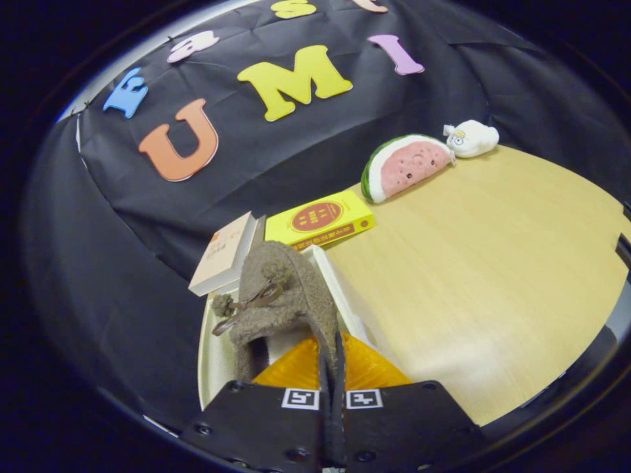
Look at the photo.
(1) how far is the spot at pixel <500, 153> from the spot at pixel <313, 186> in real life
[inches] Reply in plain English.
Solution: Straight-line distance, the spot at pixel <313, 186> to the spot at pixel <500, 153>: 29.7 inches.
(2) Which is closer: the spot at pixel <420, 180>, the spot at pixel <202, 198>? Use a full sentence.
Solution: When the spot at pixel <420, 180> and the spot at pixel <202, 198> are compared by distance to the camera, the closer is the spot at pixel <420, 180>.
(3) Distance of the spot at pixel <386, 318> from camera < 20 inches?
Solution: Yes
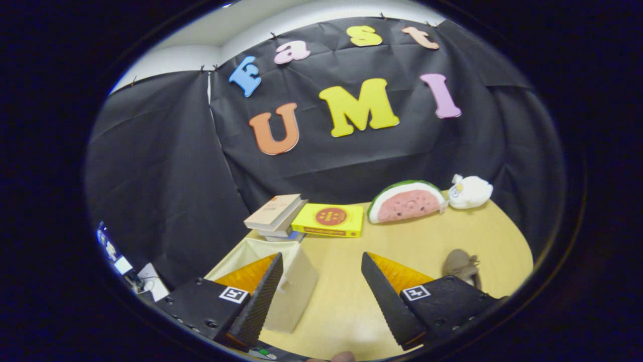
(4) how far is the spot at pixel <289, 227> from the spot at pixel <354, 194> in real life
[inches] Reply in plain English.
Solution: Straight-line distance, the spot at pixel <354, 194> to the spot at pixel <289, 227>: 17.6 inches.
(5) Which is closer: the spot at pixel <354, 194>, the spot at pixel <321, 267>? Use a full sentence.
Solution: When the spot at pixel <354, 194> and the spot at pixel <321, 267> are compared by distance to the camera, the closer is the spot at pixel <321, 267>.
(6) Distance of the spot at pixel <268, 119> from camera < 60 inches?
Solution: Yes
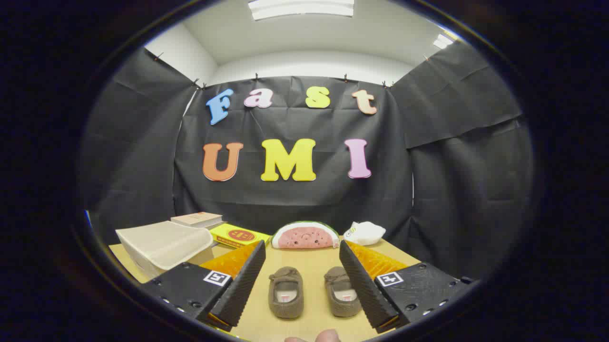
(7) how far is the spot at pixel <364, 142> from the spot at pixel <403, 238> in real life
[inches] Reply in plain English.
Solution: Straight-line distance, the spot at pixel <403, 238> to the spot at pixel <364, 142>: 33.9 inches.
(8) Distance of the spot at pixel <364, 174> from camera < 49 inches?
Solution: Yes
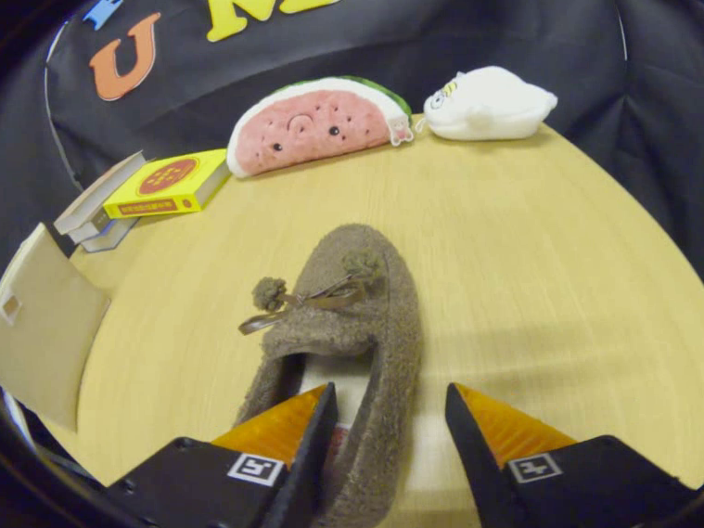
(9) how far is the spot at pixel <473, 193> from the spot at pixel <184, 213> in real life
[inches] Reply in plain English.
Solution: Straight-line distance, the spot at pixel <184, 213> to the spot at pixel <473, 193>: 17.4 inches.
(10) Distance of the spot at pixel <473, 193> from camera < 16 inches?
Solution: Yes
